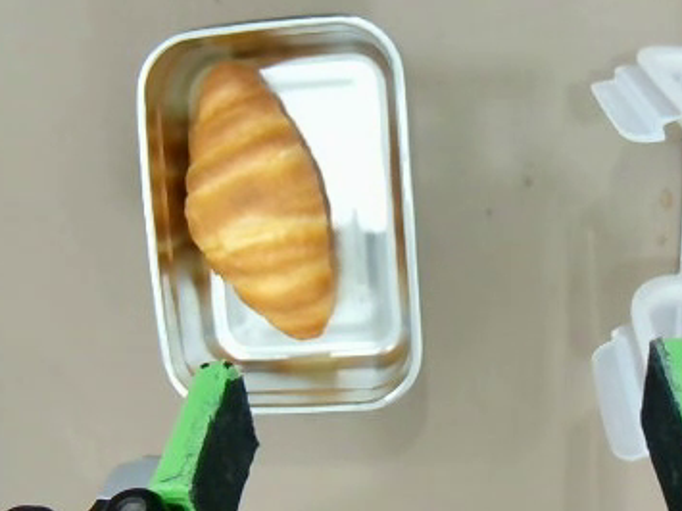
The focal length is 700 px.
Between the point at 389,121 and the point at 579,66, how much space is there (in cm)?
10.6

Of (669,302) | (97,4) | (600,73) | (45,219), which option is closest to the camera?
(669,302)

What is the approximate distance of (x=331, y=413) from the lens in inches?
15.53

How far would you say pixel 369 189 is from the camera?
0.370 meters

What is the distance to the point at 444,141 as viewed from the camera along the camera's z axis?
360 mm

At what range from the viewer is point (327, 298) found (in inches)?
14.15

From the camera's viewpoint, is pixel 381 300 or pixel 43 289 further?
pixel 43 289

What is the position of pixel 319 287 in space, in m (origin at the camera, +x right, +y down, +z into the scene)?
(-0.011, 0.016, 0.354)

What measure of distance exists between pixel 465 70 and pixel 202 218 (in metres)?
0.155

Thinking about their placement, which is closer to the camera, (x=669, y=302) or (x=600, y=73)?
(x=669, y=302)

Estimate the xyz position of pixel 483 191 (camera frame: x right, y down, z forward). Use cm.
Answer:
(7.5, -3.4, 36.2)

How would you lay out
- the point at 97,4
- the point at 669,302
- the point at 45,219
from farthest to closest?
the point at 45,219, the point at 97,4, the point at 669,302

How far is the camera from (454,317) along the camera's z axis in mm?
376

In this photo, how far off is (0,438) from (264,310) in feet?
0.761

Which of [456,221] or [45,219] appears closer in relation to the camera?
[456,221]

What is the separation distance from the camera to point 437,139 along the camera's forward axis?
0.361 meters

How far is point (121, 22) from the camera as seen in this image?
37.3cm

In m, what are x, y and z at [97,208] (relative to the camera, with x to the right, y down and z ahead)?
(-0.143, -0.026, 0.392)

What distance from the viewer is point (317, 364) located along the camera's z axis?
38.8 cm

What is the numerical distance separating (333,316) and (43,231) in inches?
7.22

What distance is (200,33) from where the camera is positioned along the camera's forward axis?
31.3 cm

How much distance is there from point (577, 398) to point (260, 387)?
17.9 cm

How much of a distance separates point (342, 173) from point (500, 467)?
191mm
